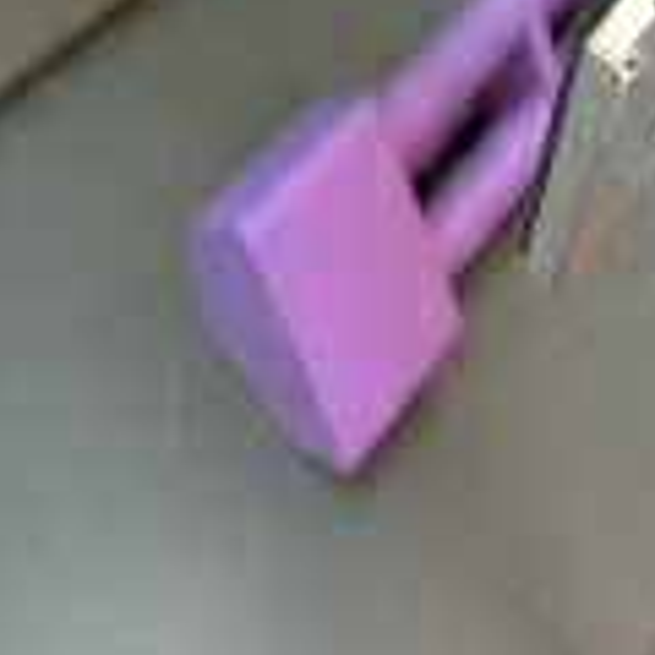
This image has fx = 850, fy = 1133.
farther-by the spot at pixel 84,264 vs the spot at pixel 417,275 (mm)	36
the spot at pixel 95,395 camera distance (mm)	224
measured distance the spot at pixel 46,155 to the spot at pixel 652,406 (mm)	179
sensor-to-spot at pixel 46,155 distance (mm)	250
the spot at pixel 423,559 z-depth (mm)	212
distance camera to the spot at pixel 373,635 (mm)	206
